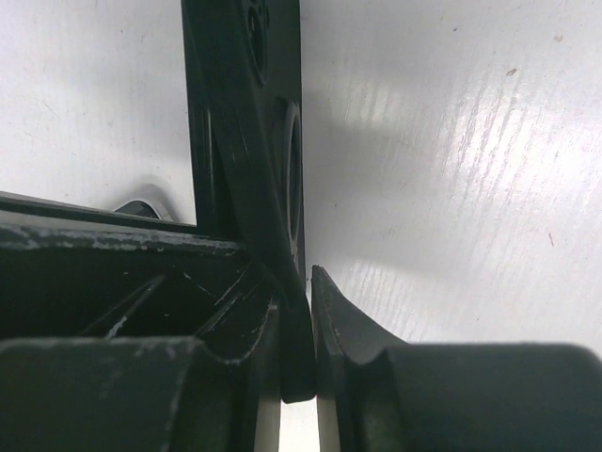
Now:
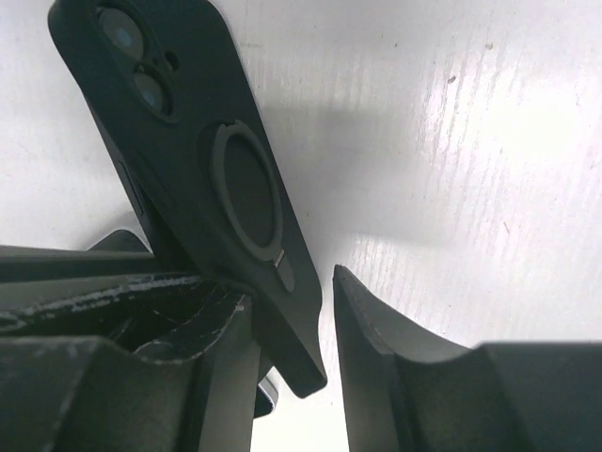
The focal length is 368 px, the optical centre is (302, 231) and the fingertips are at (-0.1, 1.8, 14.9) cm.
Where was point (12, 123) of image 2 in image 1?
[39, 80]
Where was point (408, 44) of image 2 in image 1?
[469, 29]
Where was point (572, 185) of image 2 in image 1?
out of view
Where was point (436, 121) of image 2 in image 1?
[488, 118]
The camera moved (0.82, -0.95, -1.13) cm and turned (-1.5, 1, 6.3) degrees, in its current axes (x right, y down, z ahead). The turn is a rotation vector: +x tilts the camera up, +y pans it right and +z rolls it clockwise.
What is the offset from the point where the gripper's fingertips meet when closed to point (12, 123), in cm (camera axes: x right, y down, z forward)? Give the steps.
Same point in image 1: (39, 80)
Lens distortion: small
Without the rotation = (39, 80) rotated by (1.5, -1, -6.3) degrees = (10, 98)
Parallax in y = 98 - 123 = -25 px
Pixels from centre = 98 - 231 = -133 px
Depth = (focal length * move down - pixels from centre * move ahead) / parallax = (368 * (-0.95) - (-133) * (-1.13)) / (-25) = (-349.6 - 150.29) / (-25) = -499.89 / (-25) = 20.0 cm
Right of the camera = (x - centre x) * depth / focal length = (12 - 302) * 20.0 / 368 = -15.8 cm
Down from the camera = (y - centre y) * depth / focal length = (123 - 231) * 20.0 / 368 = -5.9 cm
Offset = (right, down, depth) - fingertips = (-15.8, -5.9, 20.0) - (-0.1, 1.8, 14.9) = (-15.7, -7.7, 5.1) cm
Between the fingers? no
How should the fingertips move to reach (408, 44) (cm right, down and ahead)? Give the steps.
Same point in image 1: (469, 29)
Lens distortion: small
Without the rotation = (469, 29) rotated by (1.5, -1, -6.3) degrees = (440, 1)
Parallax in y = 1 - 44 = -43 px
Pixels from centre = 1 - 231 = -230 px
Depth = (focal length * move down - pixels from centre * move ahead) / parallax = (368 * (-0.95) - (-230) * (-1.13)) / (-43) = (-349.6 - 259.9) / (-43) = -609.5 / (-43) = 14.2 cm
Right of the camera = (x - centre x) * depth / focal length = (408 - 302) * 14.2 / 368 = 4.1 cm
Down from the camera = (y - centre y) * depth / focal length = (44 - 231) * 14.2 / 368 = -7.2 cm
Offset = (right, down, depth) - fingertips = (4.1, -7.2, 14.2) - (-0.1, 1.8, 14.9) = (4.2, -9.0, -0.7) cm
Between the fingers? no
